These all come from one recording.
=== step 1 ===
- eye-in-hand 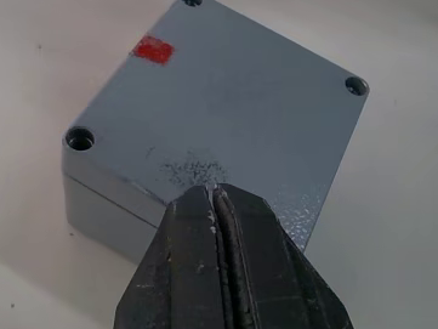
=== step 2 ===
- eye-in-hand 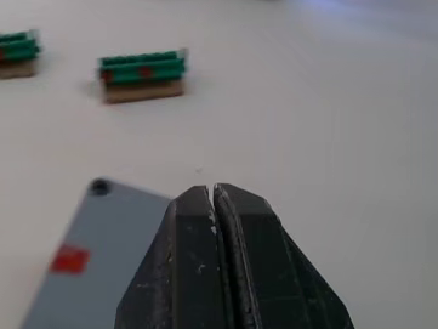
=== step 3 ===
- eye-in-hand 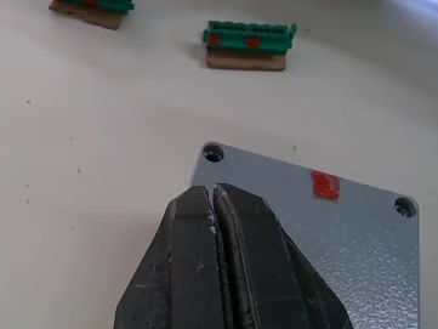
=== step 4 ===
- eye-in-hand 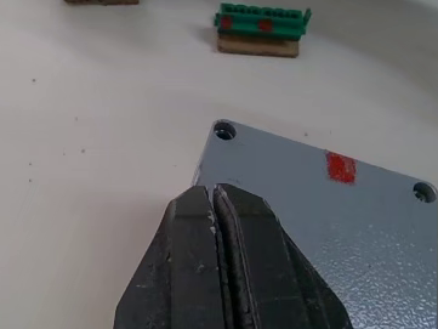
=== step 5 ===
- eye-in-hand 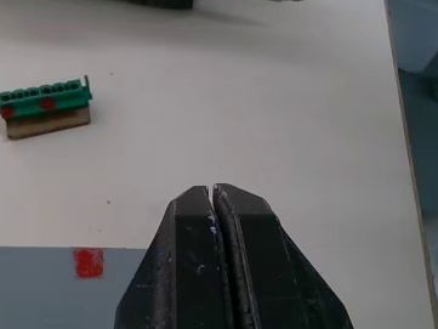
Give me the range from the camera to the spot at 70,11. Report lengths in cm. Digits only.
31
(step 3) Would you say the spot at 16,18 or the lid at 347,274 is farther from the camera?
spot at 16,18
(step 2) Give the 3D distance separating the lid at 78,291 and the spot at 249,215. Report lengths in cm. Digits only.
9
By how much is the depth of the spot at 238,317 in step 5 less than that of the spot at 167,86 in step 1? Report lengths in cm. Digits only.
8
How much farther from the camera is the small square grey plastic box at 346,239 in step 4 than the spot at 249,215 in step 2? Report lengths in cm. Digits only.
7
